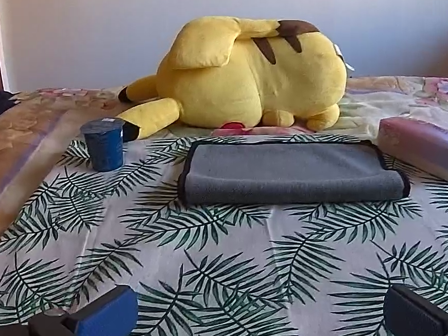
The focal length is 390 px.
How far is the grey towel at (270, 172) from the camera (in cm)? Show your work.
True size: about 28.3 cm
Edge pixels: (182, 172), (400, 172)
Size in the image = 400 - 182 = 218 px
Depth = focal length * true size / size in the image = 390 * 28.3 / 218 = 50.6 cm
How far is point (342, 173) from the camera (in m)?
0.514
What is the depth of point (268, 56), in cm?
70.8
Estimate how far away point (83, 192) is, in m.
0.472
